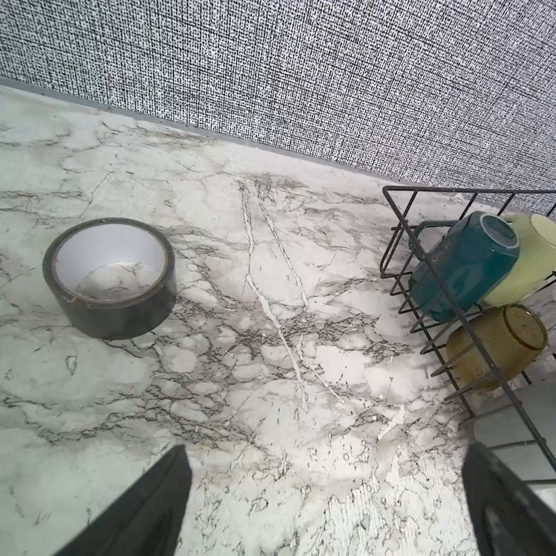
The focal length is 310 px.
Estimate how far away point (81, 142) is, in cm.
38.6
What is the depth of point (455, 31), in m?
0.456
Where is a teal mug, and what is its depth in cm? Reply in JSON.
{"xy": [463, 265], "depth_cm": 33.0}
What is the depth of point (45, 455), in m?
0.221
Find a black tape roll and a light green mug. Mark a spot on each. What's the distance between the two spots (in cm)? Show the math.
Black tape roll: pixel (117, 313), depth ≈ 24.9 cm
Light green mug: pixel (530, 255), depth ≈ 37.4 cm
Offset in the image plane ≈ 41.7 cm
Depth offset = 37.4 − 24.9 = 12.5 cm
Straight-line distance = √(offset in the image plane² + depth offset²) = √(41.7² + 12.5²) = 43.5 cm
